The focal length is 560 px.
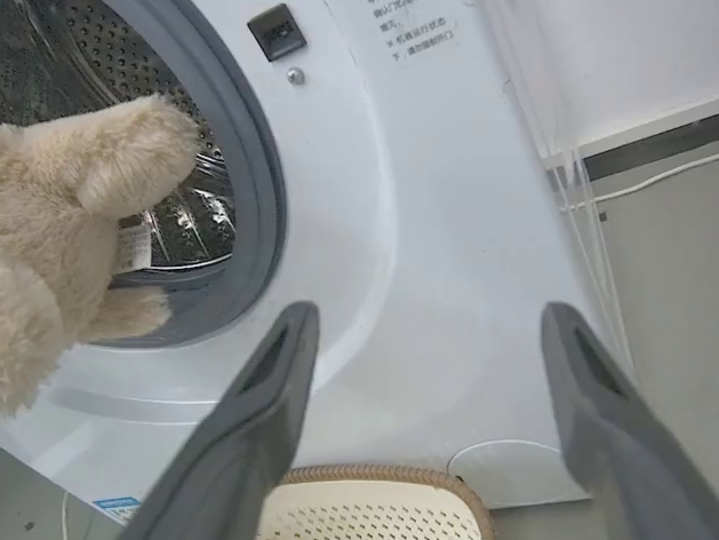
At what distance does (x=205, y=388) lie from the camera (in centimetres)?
49.7

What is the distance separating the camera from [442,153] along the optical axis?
28.4cm

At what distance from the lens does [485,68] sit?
25.2 centimetres

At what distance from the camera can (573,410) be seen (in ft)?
0.278

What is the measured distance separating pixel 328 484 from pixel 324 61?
0.370 meters

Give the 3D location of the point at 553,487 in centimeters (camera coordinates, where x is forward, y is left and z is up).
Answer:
(47.4, -17.1, -19.3)

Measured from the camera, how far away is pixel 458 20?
24.2cm

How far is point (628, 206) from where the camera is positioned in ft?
2.600

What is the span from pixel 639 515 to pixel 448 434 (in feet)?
1.291

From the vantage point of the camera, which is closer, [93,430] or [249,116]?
[249,116]

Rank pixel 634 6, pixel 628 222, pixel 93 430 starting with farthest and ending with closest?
pixel 628 222 → pixel 634 6 → pixel 93 430

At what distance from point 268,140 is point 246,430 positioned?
0.883 feet

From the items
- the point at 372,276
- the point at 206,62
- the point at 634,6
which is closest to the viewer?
the point at 206,62

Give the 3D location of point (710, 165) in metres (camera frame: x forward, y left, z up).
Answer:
(0.757, -0.501, 0.151)

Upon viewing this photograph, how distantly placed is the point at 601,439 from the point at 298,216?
0.968ft

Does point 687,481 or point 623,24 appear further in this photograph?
point 623,24

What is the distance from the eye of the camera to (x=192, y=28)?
0.952 ft

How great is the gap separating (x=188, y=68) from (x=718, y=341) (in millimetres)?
569

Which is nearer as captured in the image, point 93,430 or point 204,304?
point 204,304

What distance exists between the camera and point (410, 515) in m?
0.489

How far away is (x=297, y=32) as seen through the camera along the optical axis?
0.279m

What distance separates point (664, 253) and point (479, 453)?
41.4 centimetres

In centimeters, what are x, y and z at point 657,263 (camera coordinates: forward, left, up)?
(68.2, -38.0, 0.9)
